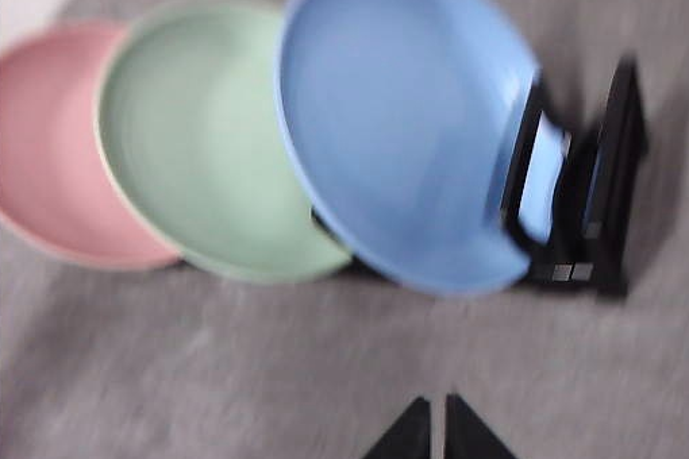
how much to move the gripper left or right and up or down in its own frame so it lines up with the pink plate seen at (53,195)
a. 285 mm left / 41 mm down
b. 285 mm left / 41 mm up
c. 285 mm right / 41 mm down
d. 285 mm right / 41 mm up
a. 285 mm left / 41 mm down
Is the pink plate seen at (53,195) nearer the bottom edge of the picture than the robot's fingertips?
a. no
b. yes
a. no
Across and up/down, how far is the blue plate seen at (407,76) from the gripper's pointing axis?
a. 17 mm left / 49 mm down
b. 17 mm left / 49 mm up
b. 17 mm left / 49 mm up
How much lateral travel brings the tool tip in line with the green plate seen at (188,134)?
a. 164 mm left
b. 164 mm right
a. 164 mm left
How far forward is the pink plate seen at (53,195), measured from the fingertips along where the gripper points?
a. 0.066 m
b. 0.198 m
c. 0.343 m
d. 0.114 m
c. 0.343 m
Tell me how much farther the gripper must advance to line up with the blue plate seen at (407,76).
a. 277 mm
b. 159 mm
a. 277 mm
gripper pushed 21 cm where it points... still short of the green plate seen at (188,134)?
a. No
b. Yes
b. Yes
